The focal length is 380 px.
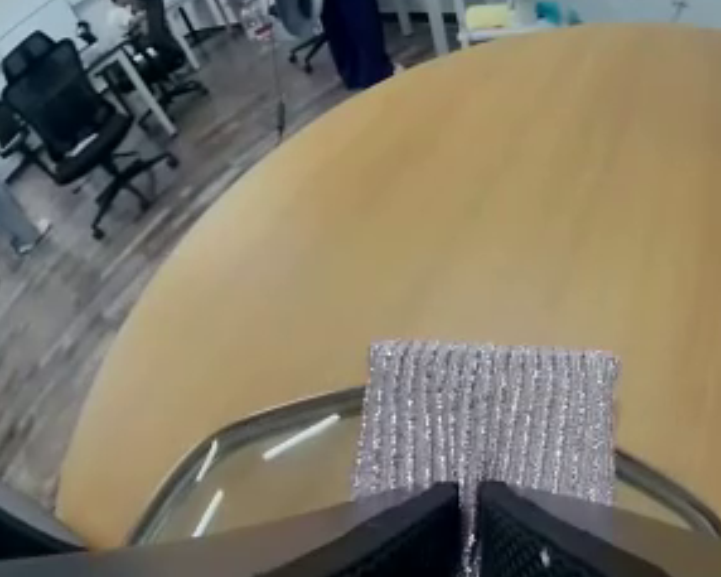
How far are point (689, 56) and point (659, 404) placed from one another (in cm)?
39.1

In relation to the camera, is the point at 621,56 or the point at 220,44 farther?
the point at 220,44

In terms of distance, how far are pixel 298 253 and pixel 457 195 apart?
111 millimetres

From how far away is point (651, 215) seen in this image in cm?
17.8

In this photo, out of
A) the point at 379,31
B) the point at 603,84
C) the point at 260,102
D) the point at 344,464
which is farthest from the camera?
the point at 260,102

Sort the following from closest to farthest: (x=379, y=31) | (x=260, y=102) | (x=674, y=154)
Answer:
(x=674, y=154), (x=379, y=31), (x=260, y=102)

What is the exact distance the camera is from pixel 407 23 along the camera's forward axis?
2.415 meters

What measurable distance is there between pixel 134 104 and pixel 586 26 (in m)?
3.339

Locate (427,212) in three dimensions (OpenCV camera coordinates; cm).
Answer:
(4.1, -4.9, 23.9)

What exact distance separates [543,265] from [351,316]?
0.354ft

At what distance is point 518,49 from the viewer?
35.0 centimetres

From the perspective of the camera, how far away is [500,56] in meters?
0.348

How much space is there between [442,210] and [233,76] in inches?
136.34

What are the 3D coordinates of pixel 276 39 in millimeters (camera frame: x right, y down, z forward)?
(-839, -2179, 3151)

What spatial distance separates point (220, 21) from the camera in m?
4.262

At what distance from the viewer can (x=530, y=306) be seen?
175 mm

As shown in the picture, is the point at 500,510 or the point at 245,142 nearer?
the point at 500,510

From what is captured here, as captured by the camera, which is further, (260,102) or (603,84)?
(260,102)

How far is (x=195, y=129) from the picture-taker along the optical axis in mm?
2580

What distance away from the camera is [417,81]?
1.176 feet

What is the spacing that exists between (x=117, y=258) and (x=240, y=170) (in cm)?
78.6

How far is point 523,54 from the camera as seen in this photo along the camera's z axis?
0.338 metres

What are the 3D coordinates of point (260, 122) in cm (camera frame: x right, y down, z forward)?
(-62.6, -98.7, 226.5)
